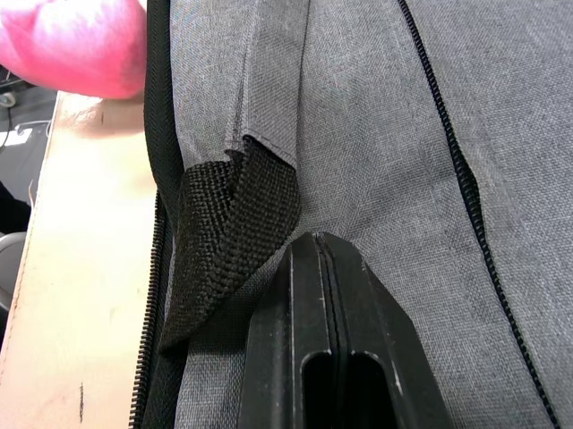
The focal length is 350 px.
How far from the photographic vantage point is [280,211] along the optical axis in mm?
86

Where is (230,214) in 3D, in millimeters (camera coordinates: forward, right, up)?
(77, -12, 0)

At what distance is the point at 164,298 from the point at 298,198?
4.4cm

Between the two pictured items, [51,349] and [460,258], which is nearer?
[460,258]

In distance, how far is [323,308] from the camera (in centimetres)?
6.5

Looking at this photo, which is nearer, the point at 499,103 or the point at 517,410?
the point at 517,410

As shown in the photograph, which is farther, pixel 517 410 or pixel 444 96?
pixel 444 96

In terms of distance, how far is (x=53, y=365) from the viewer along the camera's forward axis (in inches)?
4.62

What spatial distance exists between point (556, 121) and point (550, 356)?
0.192ft

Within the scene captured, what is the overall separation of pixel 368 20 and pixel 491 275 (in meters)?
0.090

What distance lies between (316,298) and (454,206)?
1.85 inches

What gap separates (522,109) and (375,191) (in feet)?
0.147

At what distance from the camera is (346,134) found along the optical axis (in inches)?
4.15

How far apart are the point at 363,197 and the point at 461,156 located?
0.027 meters

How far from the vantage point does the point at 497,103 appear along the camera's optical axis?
96 millimetres

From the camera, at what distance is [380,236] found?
0.305 feet

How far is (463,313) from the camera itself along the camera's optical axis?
8.0 cm

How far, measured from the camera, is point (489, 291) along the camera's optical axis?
80mm

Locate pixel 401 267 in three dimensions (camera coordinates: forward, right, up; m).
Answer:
(0.088, 0.029, -0.014)

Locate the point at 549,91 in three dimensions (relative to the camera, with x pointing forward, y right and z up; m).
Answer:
(0.094, 0.071, 0.033)

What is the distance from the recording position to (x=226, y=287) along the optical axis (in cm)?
7.4
